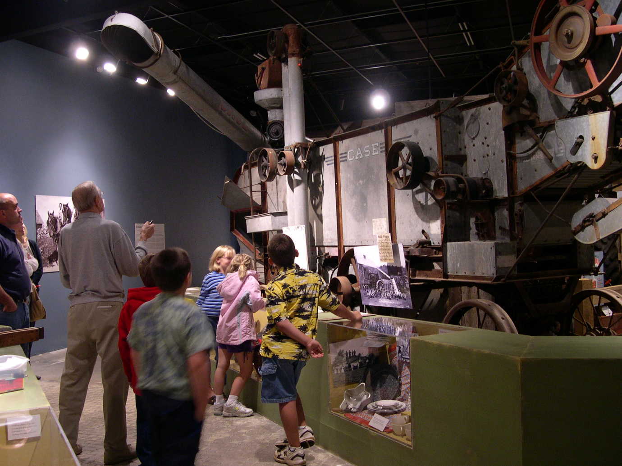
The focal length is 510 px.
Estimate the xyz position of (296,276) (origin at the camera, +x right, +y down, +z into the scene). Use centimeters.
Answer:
(-10, 29, 347)

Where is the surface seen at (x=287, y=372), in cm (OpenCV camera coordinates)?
(-16, 93, 345)

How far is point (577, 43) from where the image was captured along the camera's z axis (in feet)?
11.8

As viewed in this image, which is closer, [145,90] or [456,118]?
[456,118]

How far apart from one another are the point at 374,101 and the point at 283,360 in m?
8.61

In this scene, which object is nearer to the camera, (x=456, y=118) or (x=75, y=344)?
(x=75, y=344)

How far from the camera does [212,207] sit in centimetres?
1120

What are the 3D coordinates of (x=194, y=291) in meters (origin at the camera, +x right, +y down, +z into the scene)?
(-1.52, 0.76, 6.67)

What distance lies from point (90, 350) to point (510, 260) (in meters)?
3.54

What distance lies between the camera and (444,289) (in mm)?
5824

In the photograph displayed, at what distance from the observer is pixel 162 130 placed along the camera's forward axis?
10.0 metres

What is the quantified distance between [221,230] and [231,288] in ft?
22.8

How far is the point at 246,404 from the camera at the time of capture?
16.2ft

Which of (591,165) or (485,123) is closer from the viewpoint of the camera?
(591,165)

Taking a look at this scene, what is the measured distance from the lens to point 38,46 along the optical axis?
8.14 m

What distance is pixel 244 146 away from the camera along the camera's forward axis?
9672 millimetres

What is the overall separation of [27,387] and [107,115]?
7083mm

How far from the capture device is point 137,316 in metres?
2.50

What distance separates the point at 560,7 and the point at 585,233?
1745 millimetres

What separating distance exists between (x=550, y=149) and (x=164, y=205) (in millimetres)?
7479

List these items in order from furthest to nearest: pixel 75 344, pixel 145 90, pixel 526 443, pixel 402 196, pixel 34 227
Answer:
pixel 145 90
pixel 34 227
pixel 402 196
pixel 75 344
pixel 526 443

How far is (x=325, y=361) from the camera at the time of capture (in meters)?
3.91

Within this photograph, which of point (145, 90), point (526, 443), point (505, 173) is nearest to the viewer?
point (526, 443)
